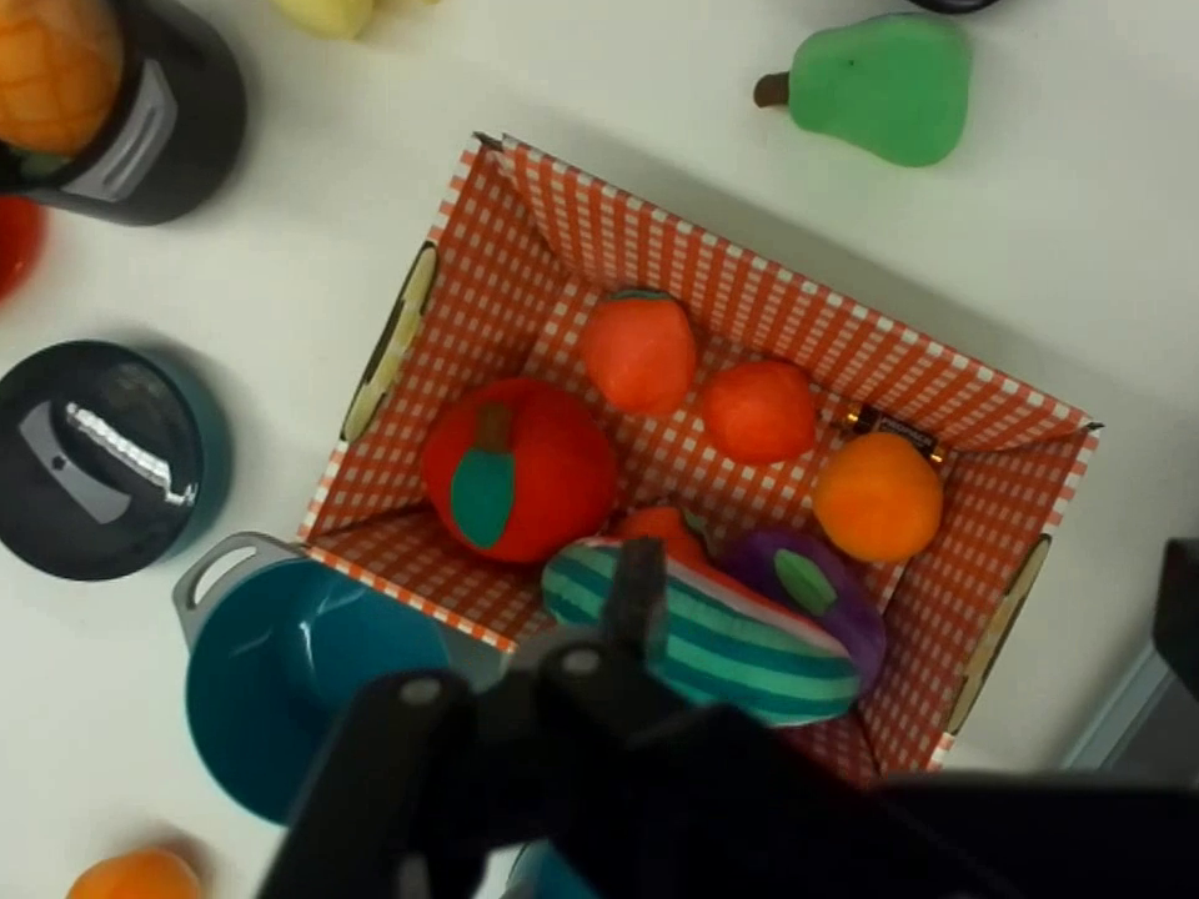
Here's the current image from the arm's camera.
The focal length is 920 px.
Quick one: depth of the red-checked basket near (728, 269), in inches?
14.1 inches.
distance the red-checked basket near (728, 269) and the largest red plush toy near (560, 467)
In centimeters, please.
10.5 centimeters.
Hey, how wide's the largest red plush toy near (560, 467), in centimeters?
7.7 centimeters.
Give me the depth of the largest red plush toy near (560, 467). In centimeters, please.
37.2 centimeters.
